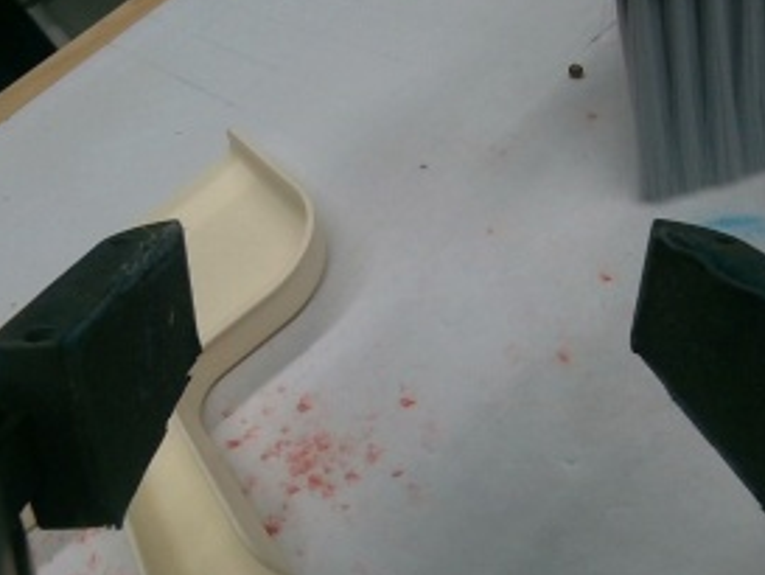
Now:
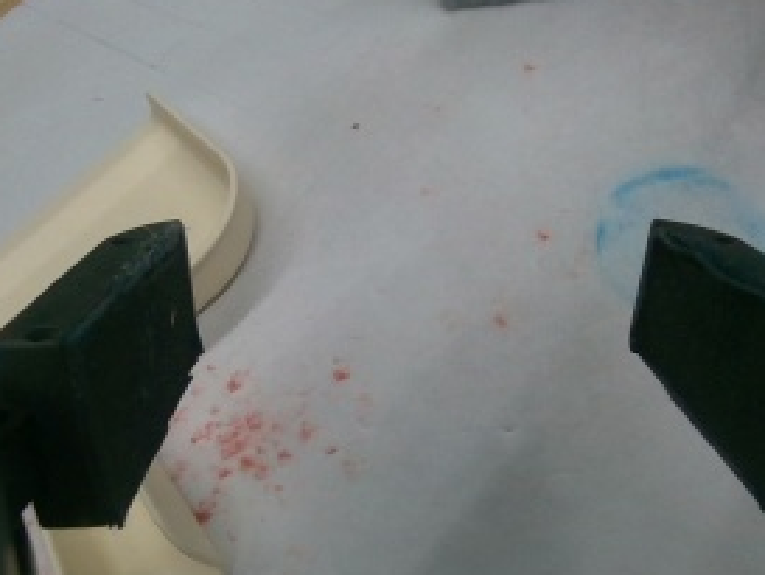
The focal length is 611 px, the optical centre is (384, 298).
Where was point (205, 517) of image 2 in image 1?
[275, 530]
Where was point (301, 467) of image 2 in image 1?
[367, 487]
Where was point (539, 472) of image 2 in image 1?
[601, 505]
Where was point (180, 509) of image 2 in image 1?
[252, 521]
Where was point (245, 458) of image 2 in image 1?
[313, 476]
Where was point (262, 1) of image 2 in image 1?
[335, 47]
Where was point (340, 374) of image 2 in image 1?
[406, 400]
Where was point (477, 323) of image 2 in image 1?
[541, 358]
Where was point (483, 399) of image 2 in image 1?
[546, 431]
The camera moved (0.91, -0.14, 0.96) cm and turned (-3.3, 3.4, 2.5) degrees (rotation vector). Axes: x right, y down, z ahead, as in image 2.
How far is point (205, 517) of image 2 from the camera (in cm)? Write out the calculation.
In image 1: (275, 530)
Lens distortion: small
Without the rotation = (275, 530) rotated by (3.3, -3.4, -2.5) degrees = (249, 498)
Parallax in x = 249 - 205 = 44 px
Pixels from centre = 249 - 384 = -135 px
Depth = (focal length * move right - pixels from centre * move ahead) / parallax = (611 * 0.91 - (-135) * 0.96) / 44 = (556.01 - (-129.6)) / 44 = 685.61 / 44 = 15.6 cm
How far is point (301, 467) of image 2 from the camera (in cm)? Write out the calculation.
In image 1: (367, 487)
Lens distortion: small
Without the rotation = (367, 487) rotated by (3.3, -3.4, -2.5) degrees = (339, 451)
Parallax in x = 339 - 301 = 38 px
Pixels from centre = 339 - 384 = -45 px
Depth = (focal length * move right - pixels from centre * move ahead) / parallax = (611 * 0.91 - (-45) * 0.96) / 38 = (556.01 - (-43.2)) / 38 = 599.21 / 38 = 15.8 cm
